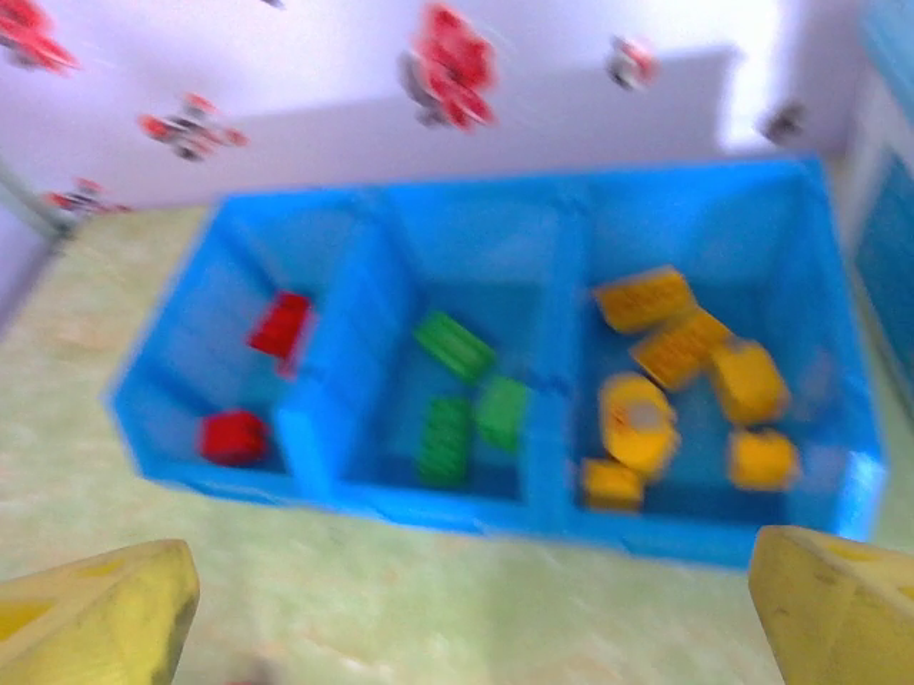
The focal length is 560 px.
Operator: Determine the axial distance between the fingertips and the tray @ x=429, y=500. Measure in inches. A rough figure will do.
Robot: 8 inches
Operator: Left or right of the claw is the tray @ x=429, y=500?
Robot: left
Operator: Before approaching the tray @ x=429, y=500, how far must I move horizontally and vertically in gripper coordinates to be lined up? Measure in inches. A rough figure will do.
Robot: left 1 inch / down 6 inches
